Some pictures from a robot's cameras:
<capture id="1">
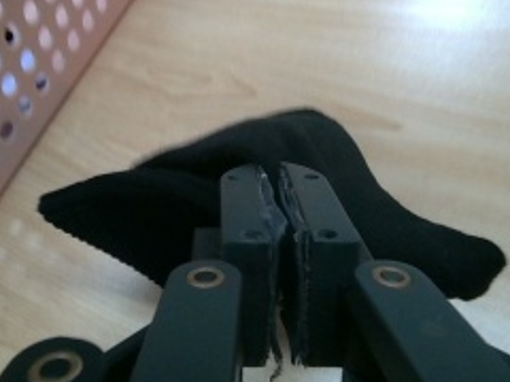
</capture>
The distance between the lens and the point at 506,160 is 20.7cm.
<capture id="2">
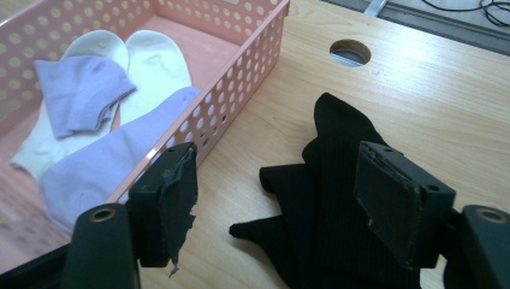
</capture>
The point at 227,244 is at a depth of 21.1cm.
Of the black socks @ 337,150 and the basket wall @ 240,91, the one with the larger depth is the basket wall.
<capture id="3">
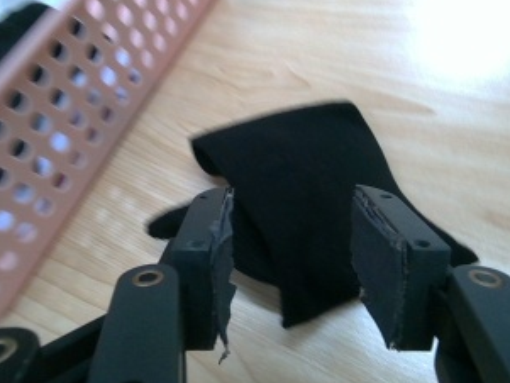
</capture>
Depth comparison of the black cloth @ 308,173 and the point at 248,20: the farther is the point at 248,20.
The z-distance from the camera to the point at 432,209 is 17.6cm.
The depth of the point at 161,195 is 20.6cm.
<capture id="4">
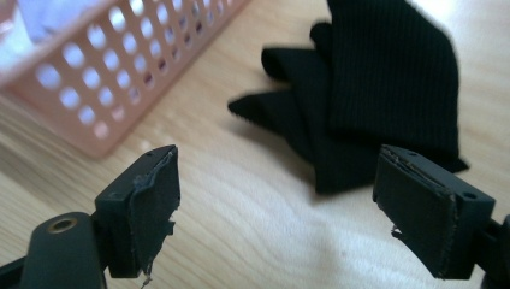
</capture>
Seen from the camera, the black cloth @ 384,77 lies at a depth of 15.9cm.
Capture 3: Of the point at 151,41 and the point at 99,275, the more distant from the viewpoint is the point at 151,41.
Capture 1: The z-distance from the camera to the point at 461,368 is 5.4cm.
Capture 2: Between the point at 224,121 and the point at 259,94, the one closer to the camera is the point at 224,121.
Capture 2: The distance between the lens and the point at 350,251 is 17.9cm.
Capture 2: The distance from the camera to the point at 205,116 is 20.8cm.
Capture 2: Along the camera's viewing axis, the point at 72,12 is 27.1cm out.
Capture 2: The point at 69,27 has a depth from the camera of 27.3cm.
